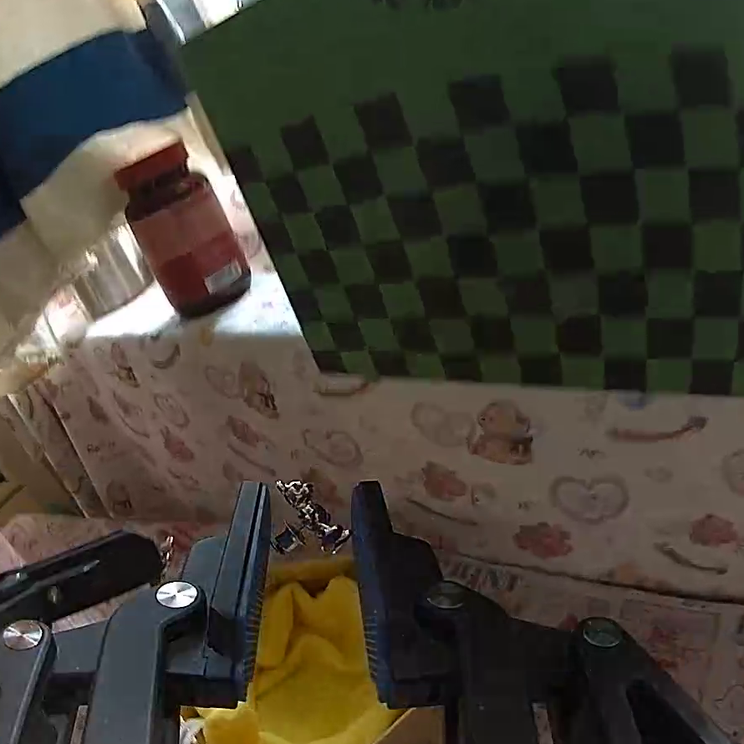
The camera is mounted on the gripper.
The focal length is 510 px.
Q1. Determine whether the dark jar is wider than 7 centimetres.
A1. No.

